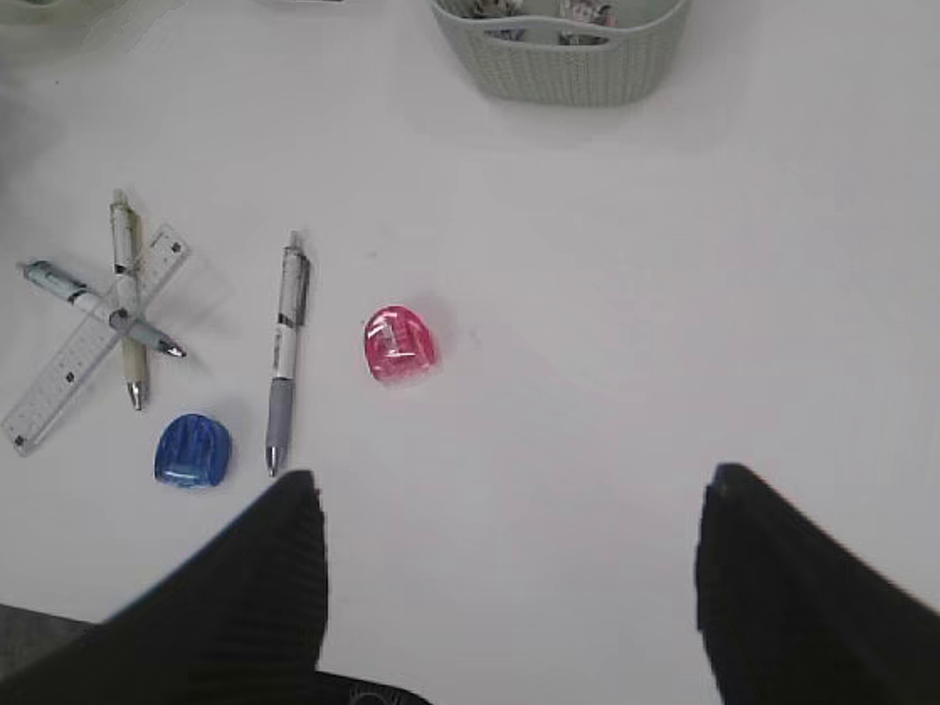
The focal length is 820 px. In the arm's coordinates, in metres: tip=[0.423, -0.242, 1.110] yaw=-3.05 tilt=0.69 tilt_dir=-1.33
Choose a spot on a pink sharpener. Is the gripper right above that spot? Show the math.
Pink sharpener: at (397, 345)
Going straight down, the gripper lands at: (574, 519)
Error right in the picture ~ -0.098 m
Error up in the picture ~ 0.097 m
Picture right, in the arm's axes = (cos(yaw), sin(yaw)) = (cos(-3.05), sin(-3.05)) = (-0.996, -0.091)
Picture up, in the arm's axes = (-sin(yaw), cos(yaw)) = (0.091, -0.996)
Move = error right * picture right + error up * picture up = -0.098 * (-0.996, -0.091) + 0.097 * (0.091, -0.996) = (0.106, -0.088) m
Goal = tip + move = (0.423, -0.242) + (0.106, -0.088) = (0.529, -0.330) m
Length of the move = sqrt(0.106**2 + (-0.088)**2) = 0.138 m
Lined up (within 0.02 m)? 0.138 >= 0.02, so no
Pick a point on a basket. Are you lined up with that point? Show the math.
Basket: at (562, 51)
Going straight down, the gripper lands at: (574, 519)
Error right in the picture ~ 0.003 m
Error up in the picture ~ 0.246 m
Picture right, in the arm's axes = (cos(yaw), sin(yaw)) = (cos(-3.05), sin(-3.05)) = (-0.996, -0.091)
Picture up, in the arm's axes = (-sin(yaw), cos(yaw)) = (0.091, -0.996)
Move = error right * picture right + error up * picture up = 0.003 * (-0.996, -0.091) + 0.246 * (0.091, -0.996) = (0.019, -0.245) m
Goal = tip + move = (0.423, -0.242) + (0.019, -0.245) = (0.442, -0.487) m
Length of the move = sqrt(0.019**2 + (-0.245)**2) = 0.246 m
Lined up (within 0.02 m)? 0.246 >= 0.02, so no
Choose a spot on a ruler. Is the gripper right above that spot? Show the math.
Ruler: at (91, 342)
Going straight down, the gripper lands at: (574, 519)
Error right in the picture ~ -0.282 m
Error up in the picture ~ 0.108 m
Picture right, in the arm's axes = (cos(yaw), sin(yaw)) = (cos(-3.05), sin(-3.05)) = (-0.996, -0.091)
Picture up, in the arm's axes = (-sin(yaw), cos(yaw)) = (0.091, -0.996)
Move = error right * picture right + error up * picture up = -0.282 * (-0.996, -0.091) + 0.108 * (0.091, -0.996) = (0.291, -0.082) m
Goal = tip + move = (0.423, -0.242) + (0.291, -0.082) = (0.714, -0.324) m
Length of the move = sqrt(0.291**2 + (-0.082)**2) = 0.302 m
Lined up (within 0.02 m)? 0.302 >= 0.02, so no
